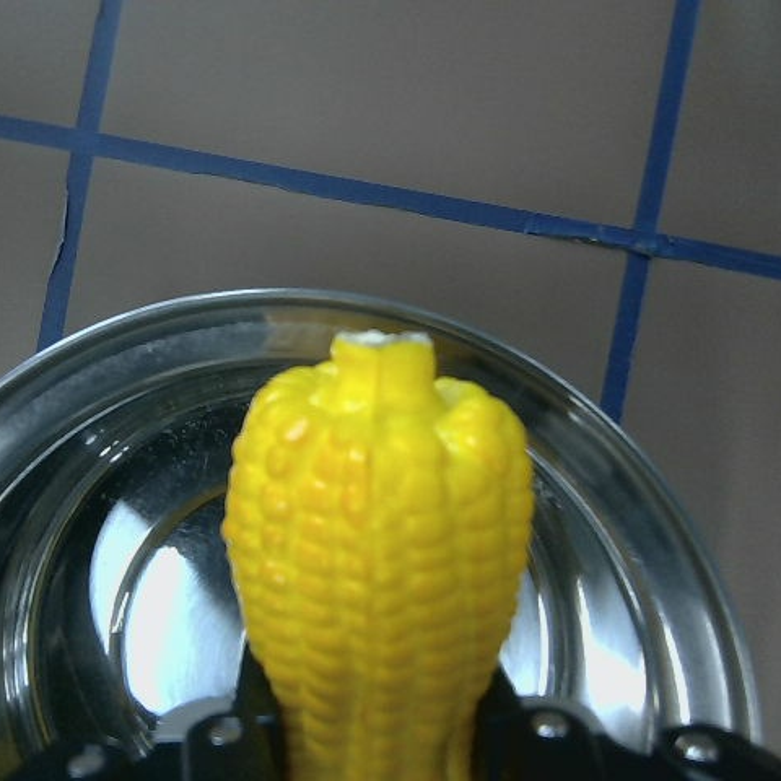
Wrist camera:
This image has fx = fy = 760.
How far above or below the gripper's pointing line does the corn sit in the in-hand camera, in cm? Roughly is fine. Spell it out.

Five centimetres up

Please tell me the depth of the corn as seen from the camera. [cm] Roughly is fine. Spell it out.

Eleven centimetres

